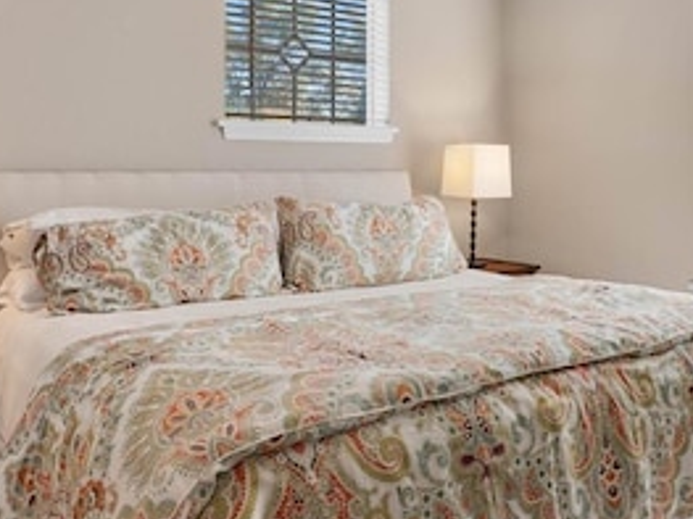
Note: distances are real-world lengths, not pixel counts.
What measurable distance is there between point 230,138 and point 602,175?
1993 millimetres

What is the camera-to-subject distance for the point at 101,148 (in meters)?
3.57

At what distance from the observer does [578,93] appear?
171 inches

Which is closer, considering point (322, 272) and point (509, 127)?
point (322, 272)

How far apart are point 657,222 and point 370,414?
2.83m

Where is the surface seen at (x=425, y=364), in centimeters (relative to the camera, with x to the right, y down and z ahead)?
(19, 24, 189)

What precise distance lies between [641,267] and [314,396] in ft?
9.53

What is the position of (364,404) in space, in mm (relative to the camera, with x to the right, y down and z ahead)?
(46, 291, 1693)

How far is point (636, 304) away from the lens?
257cm

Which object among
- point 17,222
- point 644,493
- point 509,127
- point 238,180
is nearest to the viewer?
point 644,493

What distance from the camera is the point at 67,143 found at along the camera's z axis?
350 centimetres

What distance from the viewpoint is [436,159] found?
4.60 metres

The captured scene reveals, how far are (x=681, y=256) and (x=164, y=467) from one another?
10.2 ft

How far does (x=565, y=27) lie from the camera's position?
4398mm

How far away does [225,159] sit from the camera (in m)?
3.90

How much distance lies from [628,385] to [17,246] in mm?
2224

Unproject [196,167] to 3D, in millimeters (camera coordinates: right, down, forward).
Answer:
(-682, -441, 3829)

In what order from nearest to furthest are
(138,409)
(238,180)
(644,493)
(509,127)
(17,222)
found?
(138,409)
(644,493)
(17,222)
(238,180)
(509,127)

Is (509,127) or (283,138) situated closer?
(283,138)

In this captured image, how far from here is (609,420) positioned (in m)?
2.03

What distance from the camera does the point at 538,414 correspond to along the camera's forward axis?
1.90 m

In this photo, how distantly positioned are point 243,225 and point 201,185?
1.94ft

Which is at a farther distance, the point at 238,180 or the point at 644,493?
the point at 238,180
